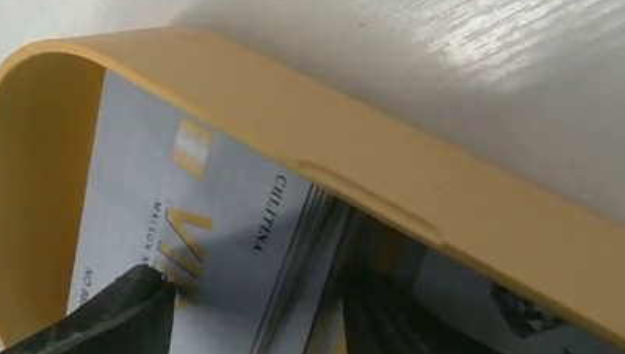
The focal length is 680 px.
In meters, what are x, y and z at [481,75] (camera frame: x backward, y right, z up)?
(-0.132, 0.032, 0.019)

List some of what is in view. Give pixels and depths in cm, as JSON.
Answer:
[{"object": "orange-tan oval tray", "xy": [550, 262], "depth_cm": 10.2}]

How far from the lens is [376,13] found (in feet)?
0.46

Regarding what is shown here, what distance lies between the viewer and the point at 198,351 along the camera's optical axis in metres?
0.15

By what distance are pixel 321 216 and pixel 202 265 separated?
0.103 ft

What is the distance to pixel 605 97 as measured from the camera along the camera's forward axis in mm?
122

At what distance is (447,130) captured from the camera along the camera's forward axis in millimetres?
139

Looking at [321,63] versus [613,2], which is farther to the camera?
[321,63]

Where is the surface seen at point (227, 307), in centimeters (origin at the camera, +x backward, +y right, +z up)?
(-14.2, -1.8, -2.8)

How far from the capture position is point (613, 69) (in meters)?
0.12

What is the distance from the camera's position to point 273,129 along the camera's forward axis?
0.374ft

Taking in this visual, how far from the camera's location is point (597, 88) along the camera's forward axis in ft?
0.40

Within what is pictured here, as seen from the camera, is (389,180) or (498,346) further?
(498,346)

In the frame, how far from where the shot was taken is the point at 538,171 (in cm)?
13.2

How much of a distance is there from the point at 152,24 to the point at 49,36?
4.2cm

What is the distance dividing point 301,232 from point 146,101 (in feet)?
0.14

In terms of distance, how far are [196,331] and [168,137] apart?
0.04 metres
